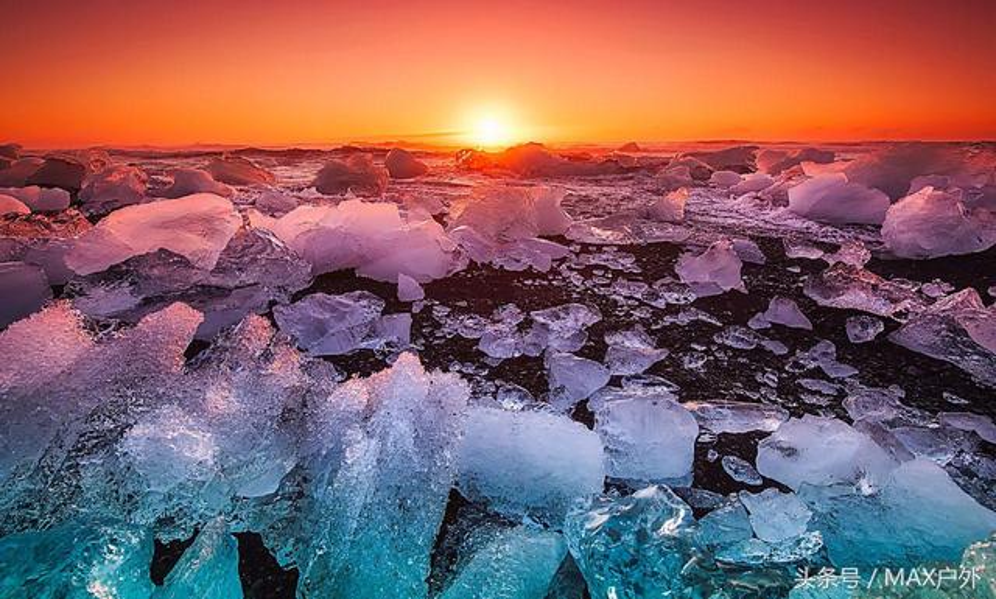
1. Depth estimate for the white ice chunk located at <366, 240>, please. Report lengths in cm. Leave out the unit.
250.9
